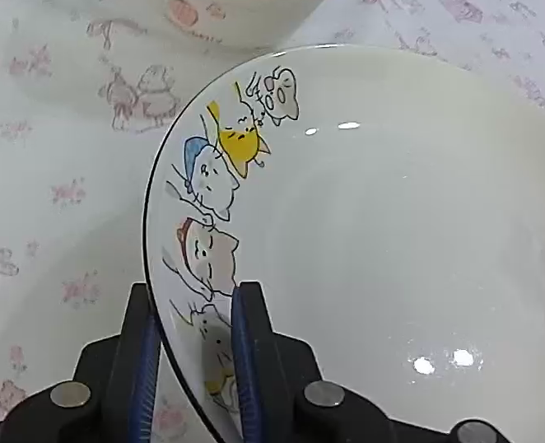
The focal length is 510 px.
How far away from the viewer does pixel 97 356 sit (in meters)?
0.09

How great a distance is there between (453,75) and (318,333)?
126 mm

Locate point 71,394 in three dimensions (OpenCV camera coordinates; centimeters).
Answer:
(-3.2, 3.0, 7.6)

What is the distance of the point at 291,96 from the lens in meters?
0.18

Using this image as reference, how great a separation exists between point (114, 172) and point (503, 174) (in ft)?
0.57

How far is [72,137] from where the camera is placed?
0.22 metres

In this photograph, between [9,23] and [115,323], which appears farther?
[9,23]

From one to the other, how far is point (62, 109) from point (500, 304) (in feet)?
0.71

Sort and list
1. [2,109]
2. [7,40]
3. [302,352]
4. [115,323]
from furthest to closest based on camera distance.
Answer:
[7,40] → [2,109] → [115,323] → [302,352]

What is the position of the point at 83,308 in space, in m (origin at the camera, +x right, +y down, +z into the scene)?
(-0.071, 0.035, 0.183)

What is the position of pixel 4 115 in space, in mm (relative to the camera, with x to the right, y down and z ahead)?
(-130, -50, 218)

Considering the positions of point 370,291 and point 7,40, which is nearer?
point 370,291

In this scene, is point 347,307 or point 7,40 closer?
point 347,307

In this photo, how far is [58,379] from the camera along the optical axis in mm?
167

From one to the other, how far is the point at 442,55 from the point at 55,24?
0.26 m

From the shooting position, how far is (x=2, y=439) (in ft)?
0.21

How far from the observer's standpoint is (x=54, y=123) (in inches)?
8.78

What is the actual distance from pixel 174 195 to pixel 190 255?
1.7cm

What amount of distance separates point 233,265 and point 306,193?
45mm

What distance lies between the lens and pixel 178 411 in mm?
173

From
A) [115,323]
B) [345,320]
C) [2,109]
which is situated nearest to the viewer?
[345,320]

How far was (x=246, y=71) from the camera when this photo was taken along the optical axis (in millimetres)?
171

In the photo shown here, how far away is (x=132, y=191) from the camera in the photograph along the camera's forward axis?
21.5cm
